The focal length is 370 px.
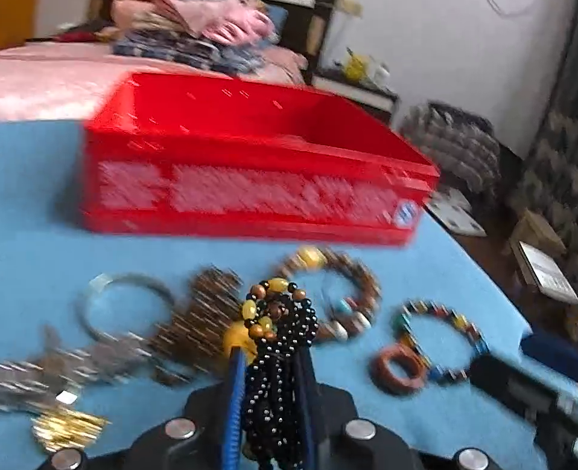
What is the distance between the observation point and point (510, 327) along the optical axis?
223 millimetres

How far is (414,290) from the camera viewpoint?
0.771 ft

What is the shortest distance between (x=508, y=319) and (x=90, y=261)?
0.912 ft

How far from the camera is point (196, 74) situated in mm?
376

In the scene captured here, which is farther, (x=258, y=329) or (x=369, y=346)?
(x=369, y=346)

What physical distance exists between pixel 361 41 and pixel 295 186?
2339mm

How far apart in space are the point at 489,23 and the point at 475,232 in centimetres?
140.5

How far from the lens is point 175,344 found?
14.1 cm

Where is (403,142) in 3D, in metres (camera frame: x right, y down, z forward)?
(0.099, -0.080, 0.304)

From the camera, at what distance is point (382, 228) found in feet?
0.863

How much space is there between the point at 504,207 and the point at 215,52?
6.272 feet

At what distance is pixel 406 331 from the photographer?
192mm

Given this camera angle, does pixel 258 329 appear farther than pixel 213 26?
No

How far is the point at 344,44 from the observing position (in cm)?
219.3

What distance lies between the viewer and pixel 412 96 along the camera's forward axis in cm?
223.3

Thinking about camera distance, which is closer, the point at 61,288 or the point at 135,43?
the point at 61,288

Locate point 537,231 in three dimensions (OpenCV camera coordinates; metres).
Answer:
(1.088, -0.044, 1.362)

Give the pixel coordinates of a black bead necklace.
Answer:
(277, 388)
